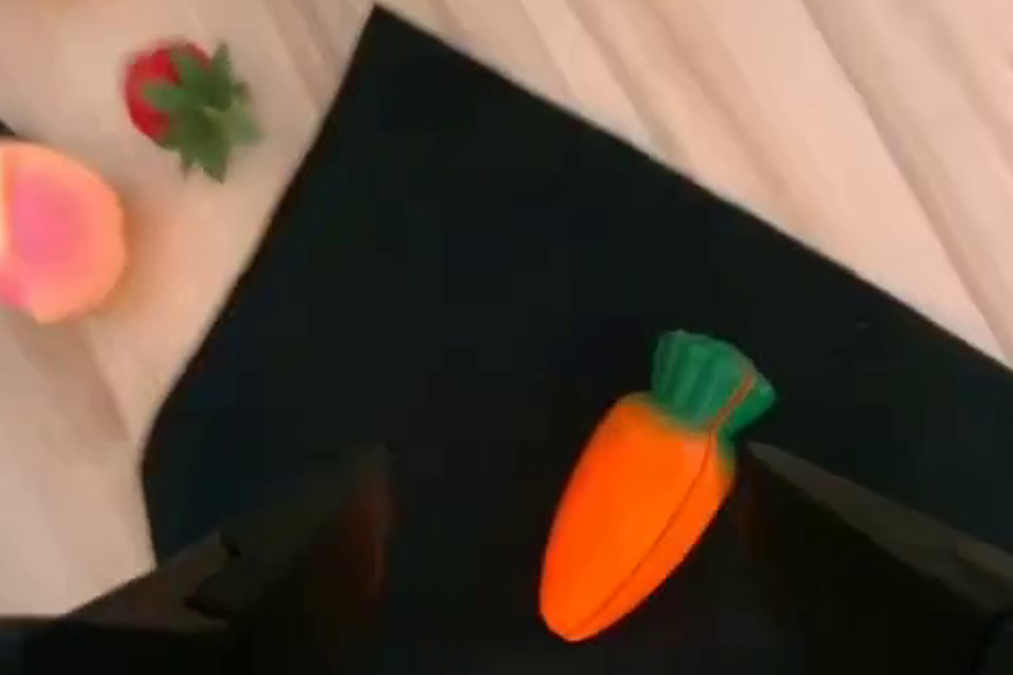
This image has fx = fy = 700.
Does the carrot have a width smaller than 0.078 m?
Yes.
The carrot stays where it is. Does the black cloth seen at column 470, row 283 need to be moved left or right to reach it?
Right.
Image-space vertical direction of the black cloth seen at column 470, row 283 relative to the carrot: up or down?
Up.
